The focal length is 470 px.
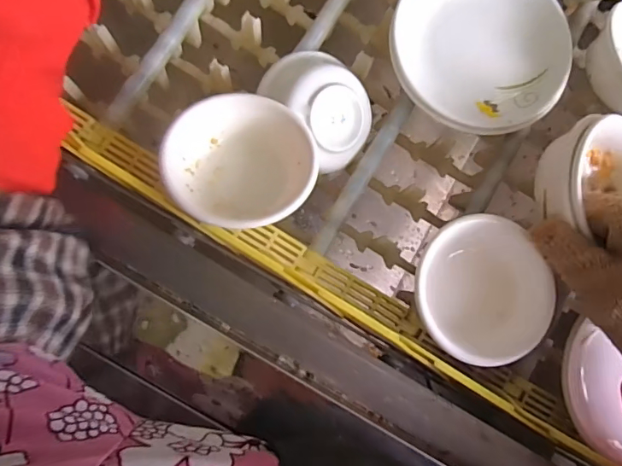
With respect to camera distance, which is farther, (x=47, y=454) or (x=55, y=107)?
(x=55, y=107)

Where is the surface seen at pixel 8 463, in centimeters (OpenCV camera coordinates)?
(-10.9, 8.3, 17.8)

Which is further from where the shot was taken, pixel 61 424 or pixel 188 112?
pixel 188 112

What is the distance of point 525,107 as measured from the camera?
0.409 meters

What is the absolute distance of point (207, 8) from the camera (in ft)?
1.454

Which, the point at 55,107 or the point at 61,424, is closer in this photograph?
the point at 61,424

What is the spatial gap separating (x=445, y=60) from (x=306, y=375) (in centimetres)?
29.8

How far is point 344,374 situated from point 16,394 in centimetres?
23.2

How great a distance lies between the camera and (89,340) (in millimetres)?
338

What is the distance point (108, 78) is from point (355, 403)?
39.0 centimetres

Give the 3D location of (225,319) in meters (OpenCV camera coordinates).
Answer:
(-0.066, 0.068, 0.375)

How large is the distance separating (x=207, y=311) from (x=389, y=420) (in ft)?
0.545

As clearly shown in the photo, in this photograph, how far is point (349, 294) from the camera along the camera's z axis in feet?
1.292

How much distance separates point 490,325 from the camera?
37.7 centimetres

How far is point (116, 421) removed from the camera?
0.720 feet

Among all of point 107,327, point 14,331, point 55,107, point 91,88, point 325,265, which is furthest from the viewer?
point 91,88

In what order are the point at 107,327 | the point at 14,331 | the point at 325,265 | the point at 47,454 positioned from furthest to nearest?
1. the point at 325,265
2. the point at 107,327
3. the point at 14,331
4. the point at 47,454

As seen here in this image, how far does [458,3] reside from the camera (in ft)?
1.379

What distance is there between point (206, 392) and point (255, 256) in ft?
0.380

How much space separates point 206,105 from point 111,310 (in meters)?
0.173

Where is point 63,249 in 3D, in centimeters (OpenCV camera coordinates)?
(-13.9, 0.9, 27.5)

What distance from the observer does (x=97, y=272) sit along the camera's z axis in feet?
1.124

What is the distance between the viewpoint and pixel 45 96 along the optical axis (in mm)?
301
